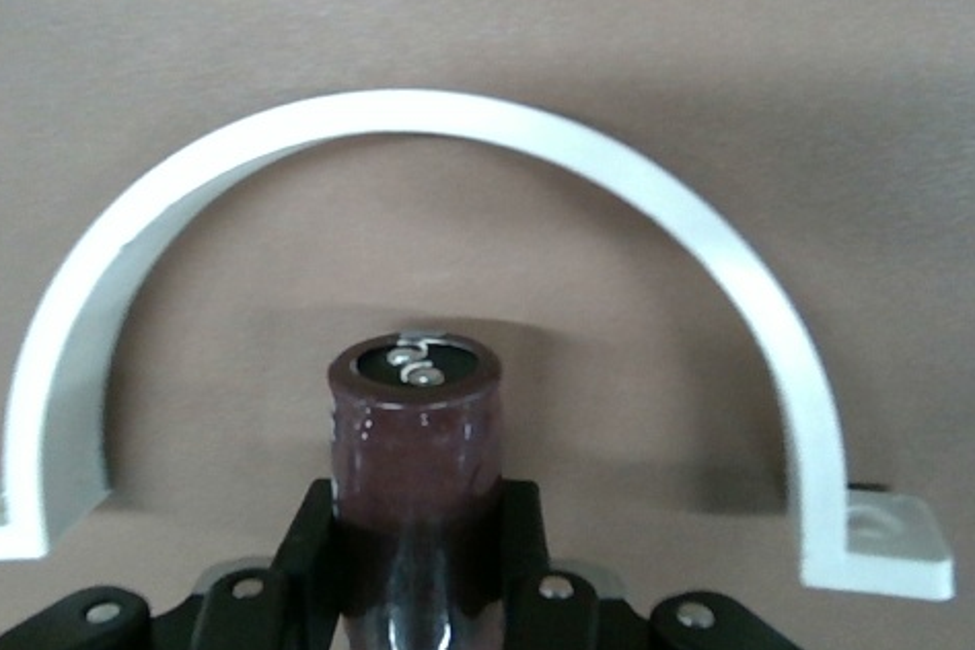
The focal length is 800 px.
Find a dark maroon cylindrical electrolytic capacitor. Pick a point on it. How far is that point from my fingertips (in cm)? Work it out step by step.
Where the fingertips would meet: at (421, 555), depth ≈ 16.4 cm
Dark maroon cylindrical electrolytic capacitor: at (412, 523), depth ≈ 12.9 cm
Ahead = object depth - fingertip depth = 12.9 - 16.4 = -3.5 cm
Right of the fingertips ≈ 0.1 cm
Down from the fingertips ≈ -1.8 cm
Total distance = √(ahead² + right² + down²) = √((-3.5)² + 0.1² + (-1.8)²) = 3.9 cm
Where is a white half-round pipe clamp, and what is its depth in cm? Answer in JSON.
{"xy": [422, 112], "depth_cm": 13.7}
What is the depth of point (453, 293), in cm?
16.5
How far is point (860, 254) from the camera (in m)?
0.15
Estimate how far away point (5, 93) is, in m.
0.17
